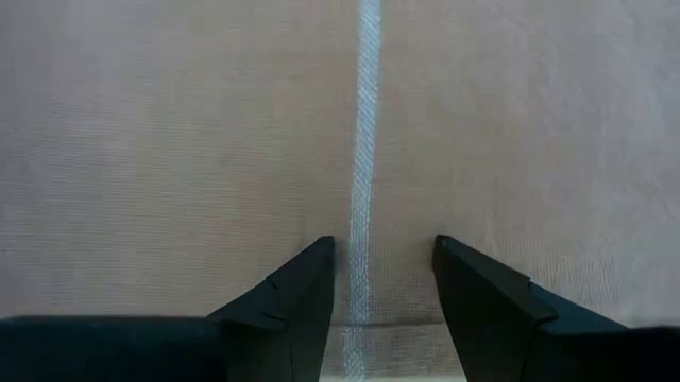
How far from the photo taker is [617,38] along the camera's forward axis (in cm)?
10.6

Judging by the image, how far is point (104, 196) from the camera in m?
0.115

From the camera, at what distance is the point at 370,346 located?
0.361 ft

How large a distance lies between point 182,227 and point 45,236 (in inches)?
1.91

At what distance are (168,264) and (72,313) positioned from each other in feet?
0.124

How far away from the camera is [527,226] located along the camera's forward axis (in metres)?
0.108

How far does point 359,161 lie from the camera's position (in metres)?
0.110

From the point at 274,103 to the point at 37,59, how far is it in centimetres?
8.3

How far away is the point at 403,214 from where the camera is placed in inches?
4.33

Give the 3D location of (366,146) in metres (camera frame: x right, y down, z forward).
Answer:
(0.007, -0.015, 0.110)

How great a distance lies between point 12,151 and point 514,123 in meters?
0.167

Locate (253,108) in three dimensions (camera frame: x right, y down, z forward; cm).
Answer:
(-2.9, -2.8, 11.2)

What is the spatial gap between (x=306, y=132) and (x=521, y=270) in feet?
0.267

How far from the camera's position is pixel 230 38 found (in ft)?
0.366

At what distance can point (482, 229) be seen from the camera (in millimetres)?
109

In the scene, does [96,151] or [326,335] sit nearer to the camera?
[326,335]

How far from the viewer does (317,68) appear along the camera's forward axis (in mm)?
110

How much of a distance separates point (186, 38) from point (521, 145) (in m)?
0.114

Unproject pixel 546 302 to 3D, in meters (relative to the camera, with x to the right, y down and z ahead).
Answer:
(0.038, 0.020, 0.063)

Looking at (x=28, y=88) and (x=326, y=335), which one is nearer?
(x=326, y=335)
